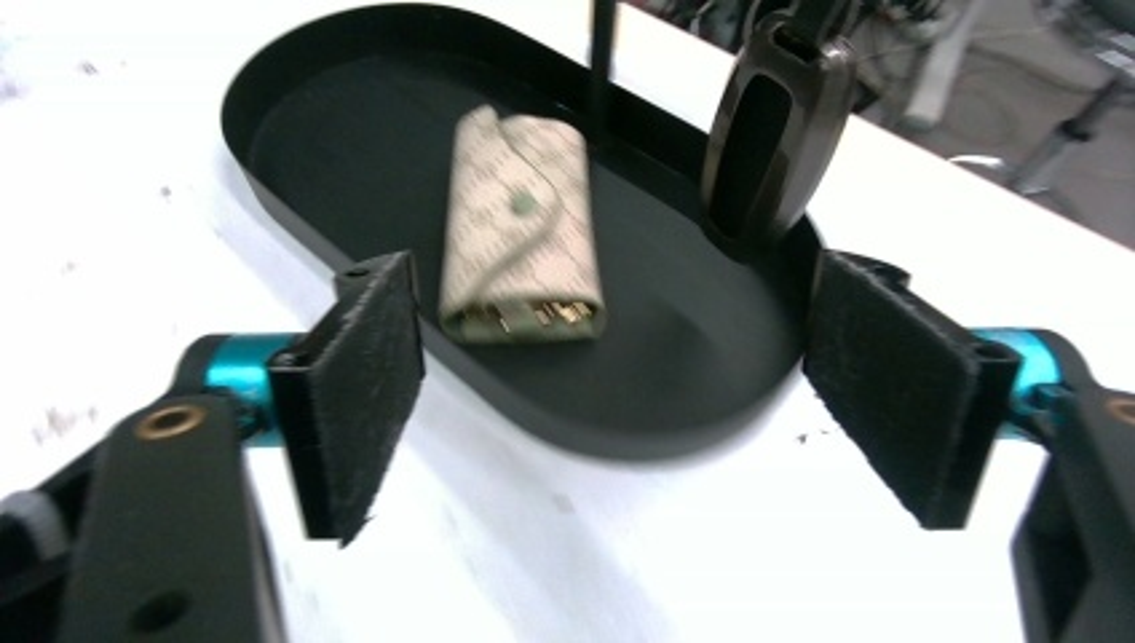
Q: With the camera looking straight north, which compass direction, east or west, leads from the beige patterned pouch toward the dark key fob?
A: east
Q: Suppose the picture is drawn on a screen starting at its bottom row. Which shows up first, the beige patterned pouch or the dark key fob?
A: the beige patterned pouch
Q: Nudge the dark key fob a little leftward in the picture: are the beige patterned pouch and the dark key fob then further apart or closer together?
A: closer together
